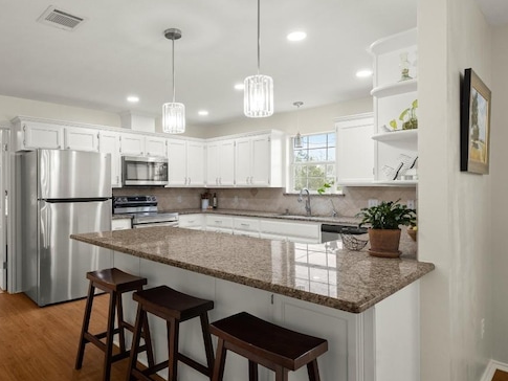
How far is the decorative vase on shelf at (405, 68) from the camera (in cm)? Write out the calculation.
Edges: (405, 52), (406, 80)
True span: about 19.2 cm
Span in pixels = sqrt((406 - 405)^2 + (80 - 52)^2) = 28 px
Focal length: about 360 px
Distance from the camera = focal length * true span / span in pixels = 360 * 19.2 / 28 = 246.9 cm
